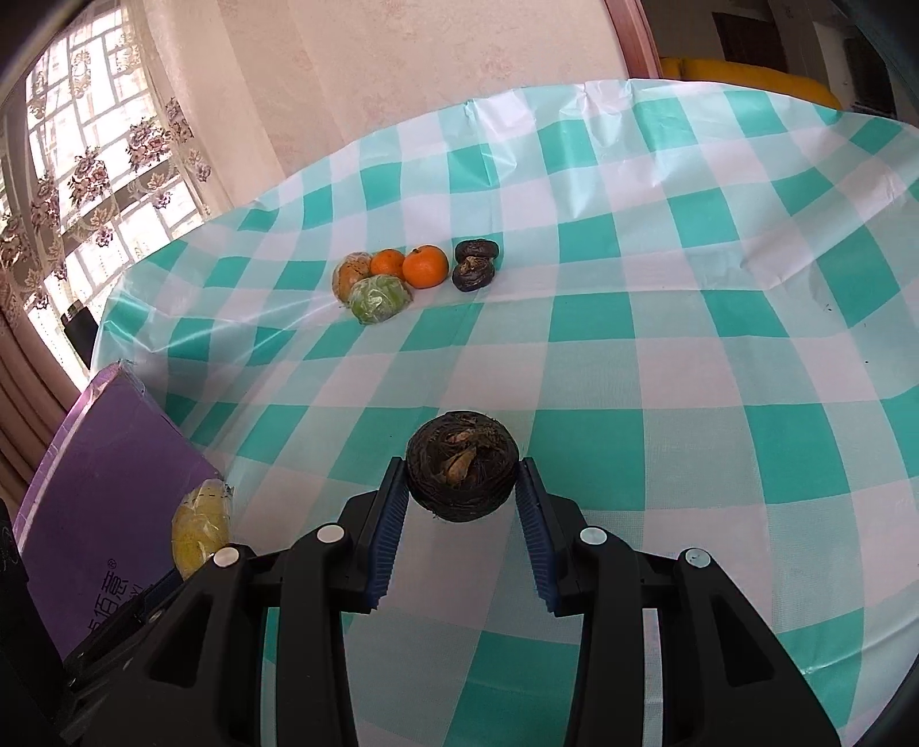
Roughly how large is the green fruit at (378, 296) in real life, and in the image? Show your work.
Physical span ≈ 5.5 cm
Opposite edges: (351, 310), (404, 284)
Span in the image = √((404 − 351)² + (310 − 284)²) = 59 px
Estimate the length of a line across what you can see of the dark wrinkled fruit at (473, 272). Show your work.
Physical span ≈ 3.8 cm
Opposite edges: (452, 281), (492, 265)
Span in the image = √((492 − 452)² + (281 − 265)²) = 43 px
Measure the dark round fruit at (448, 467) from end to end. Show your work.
Physical span ≈ 3.7 cm
Opposite edges: (407, 472), (519, 460)
Span in the image = √((519 − 407)² + (472 − 460)²) = 113 px
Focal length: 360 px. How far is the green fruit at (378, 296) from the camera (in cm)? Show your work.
Depth = focal length × physical span ÷ span in the image = 360 × 5.5 ÷ 59 = 33.6 cm
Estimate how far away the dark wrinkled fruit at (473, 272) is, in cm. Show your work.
Depth = focal length × physical span ÷ span in the image = 360 × 3.8 ÷ 43 = 31.8 cm
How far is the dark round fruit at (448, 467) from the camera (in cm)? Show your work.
Depth = focal length × physical span ÷ span in the image = 360 × 3.7 ÷ 113 = 11.8 cm
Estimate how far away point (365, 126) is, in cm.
76.5
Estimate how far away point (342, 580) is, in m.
0.066
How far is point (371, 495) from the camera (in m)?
0.097
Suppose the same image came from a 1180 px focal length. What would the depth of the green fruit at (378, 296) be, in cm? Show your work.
Depth = focal length × physical span ÷ span in the image = 1180 × 5.5 ÷ 59 = 110.0 cm
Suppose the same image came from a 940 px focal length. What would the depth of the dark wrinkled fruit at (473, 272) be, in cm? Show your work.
Depth = focal length × physical span ÷ span in the image = 940 × 3.8 ÷ 43 = 83.1 cm
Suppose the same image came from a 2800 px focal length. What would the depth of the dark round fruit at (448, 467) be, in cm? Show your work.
Depth = focal length × physical span ÷ span in the image = 2800 × 3.7 ÷ 113 = 91.7 cm
